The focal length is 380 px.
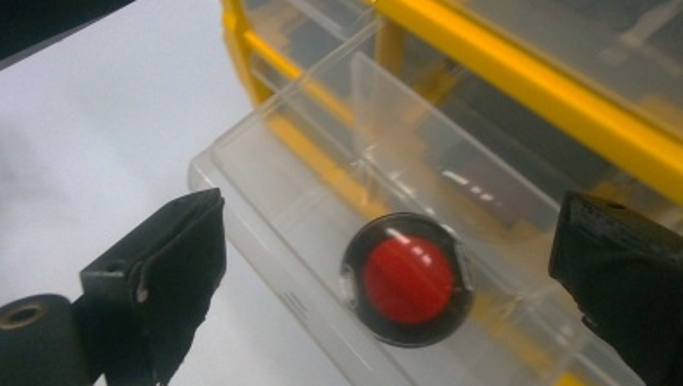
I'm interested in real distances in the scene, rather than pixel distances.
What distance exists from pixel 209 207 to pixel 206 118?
1.058 feet

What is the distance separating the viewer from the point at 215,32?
431mm

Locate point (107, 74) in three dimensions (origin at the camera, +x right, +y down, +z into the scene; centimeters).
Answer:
(-25.1, -12.7, 40.9)

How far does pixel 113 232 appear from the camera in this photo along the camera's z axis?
12.94 inches

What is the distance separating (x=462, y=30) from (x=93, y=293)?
0.125 meters

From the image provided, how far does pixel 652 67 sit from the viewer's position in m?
0.098

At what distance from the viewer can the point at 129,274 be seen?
0.200ft

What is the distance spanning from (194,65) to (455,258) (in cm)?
35.5

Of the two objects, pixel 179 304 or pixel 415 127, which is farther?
pixel 415 127

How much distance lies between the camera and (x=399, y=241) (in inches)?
7.26

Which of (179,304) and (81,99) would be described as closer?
(179,304)

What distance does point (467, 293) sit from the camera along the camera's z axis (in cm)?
17.7

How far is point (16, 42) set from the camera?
1.134 meters

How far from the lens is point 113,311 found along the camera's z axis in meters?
0.062

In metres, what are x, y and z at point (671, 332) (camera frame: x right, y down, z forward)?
(0.053, 0.022, 0.060)

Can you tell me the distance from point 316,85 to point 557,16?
8.1 cm

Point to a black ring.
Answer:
(408, 278)

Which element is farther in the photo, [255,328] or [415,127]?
[255,328]
